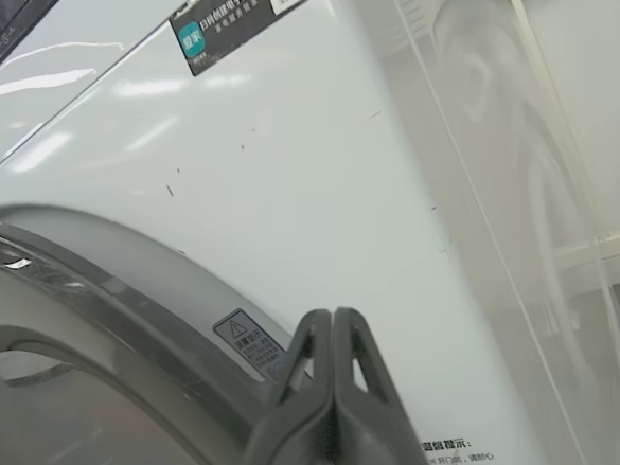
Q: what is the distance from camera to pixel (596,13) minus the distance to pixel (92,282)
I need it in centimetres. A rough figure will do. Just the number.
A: 66
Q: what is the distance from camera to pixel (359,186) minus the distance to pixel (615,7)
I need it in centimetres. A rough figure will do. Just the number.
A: -67
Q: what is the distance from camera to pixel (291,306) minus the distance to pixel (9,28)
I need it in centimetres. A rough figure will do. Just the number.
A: -4
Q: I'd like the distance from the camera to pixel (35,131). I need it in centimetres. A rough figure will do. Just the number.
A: 26
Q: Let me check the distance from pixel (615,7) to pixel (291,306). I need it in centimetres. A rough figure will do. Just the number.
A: 92
